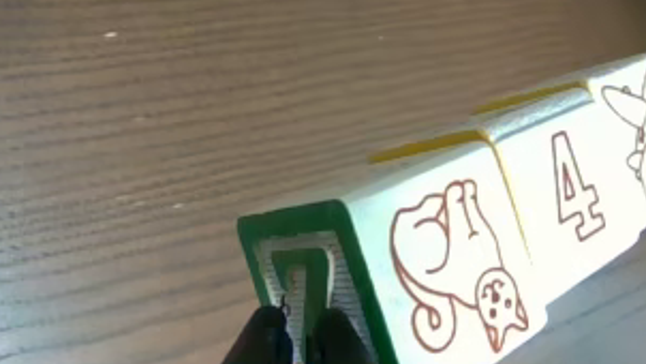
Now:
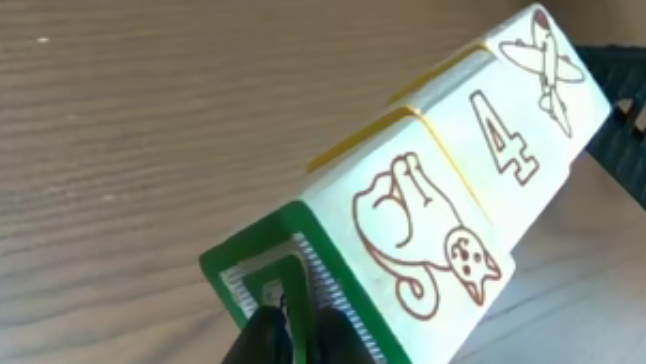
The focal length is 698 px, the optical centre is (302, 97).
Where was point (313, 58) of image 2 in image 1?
[397, 49]
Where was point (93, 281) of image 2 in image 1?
[162, 295]
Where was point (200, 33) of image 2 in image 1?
[278, 24]
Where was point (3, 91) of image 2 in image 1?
[67, 92]
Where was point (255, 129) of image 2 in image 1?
[334, 128]
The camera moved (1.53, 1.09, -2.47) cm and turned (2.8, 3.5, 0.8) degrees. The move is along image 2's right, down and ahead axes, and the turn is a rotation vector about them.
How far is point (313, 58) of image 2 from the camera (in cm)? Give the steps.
Match in image 1: (397, 49)
Lens distortion: small
With the camera's turn undone = (397, 49) rotated by (-2.8, -3.5, -0.8) degrees = (353, 82)
Shift in x = 353 - 313 = 40 px
Pixels from centre = 353 - 302 = 51 px
Depth = (focal length * move right - pixels from centre * move ahead) / shift = (698 * 1.53 - 51 * (-2.47)) / 40 = (1067.94 - (-125.97)) / 40 = 1193.91 / 40 = 29.8 cm
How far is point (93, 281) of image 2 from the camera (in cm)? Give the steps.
Match in image 1: (162, 295)
Lens distortion: small
With the camera's turn undone = (162, 295) rotated by (-2.8, -3.5, -0.8) degrees = (118, 338)
Shift in y = 338 - 281 = 57 px
Pixels from centre = 338 - 97 = 241 px
Depth = (focal length * move down - pixels from centre * move ahead) / shift = (698 * 1.09 - 241 * (-2.47)) / 57 = (760.82 - (-595.27)) / 57 = 1356.09 / 57 = 23.8 cm
